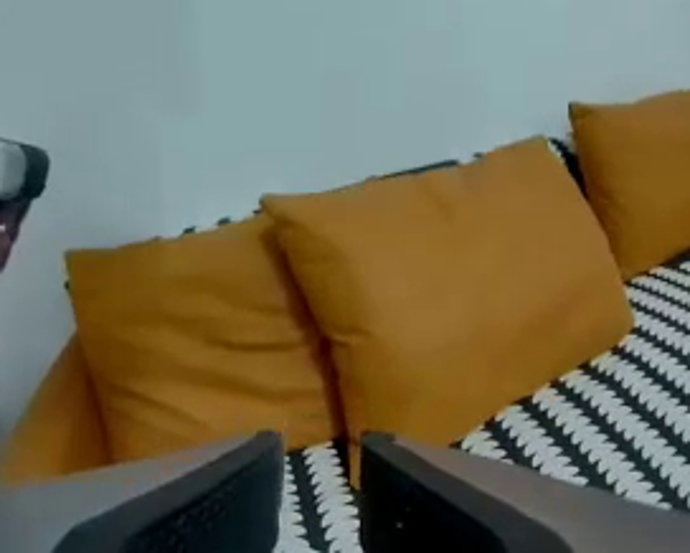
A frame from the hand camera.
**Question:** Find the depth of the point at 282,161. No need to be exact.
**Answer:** About 750 millimeters.

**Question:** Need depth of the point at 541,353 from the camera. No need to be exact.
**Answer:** About 535 millimeters.

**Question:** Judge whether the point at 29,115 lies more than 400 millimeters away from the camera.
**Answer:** Yes.

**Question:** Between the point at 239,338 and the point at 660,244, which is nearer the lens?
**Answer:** The point at 239,338.

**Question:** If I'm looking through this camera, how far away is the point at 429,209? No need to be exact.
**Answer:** About 531 millimeters.

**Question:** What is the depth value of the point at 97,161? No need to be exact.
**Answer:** About 659 millimeters.

